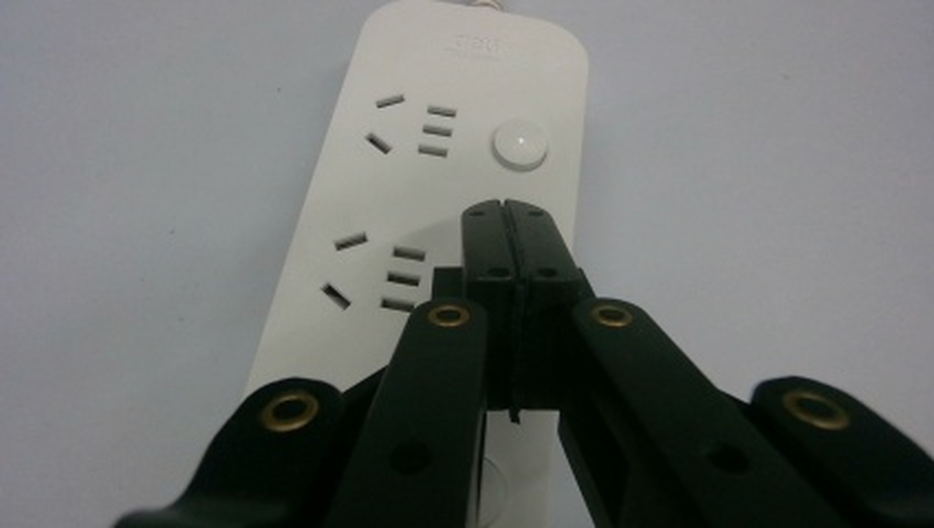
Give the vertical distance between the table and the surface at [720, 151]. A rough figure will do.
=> About 0 centimetres
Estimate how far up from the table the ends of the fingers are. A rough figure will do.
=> About 4 centimetres
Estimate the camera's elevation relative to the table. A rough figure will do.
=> About 14 centimetres
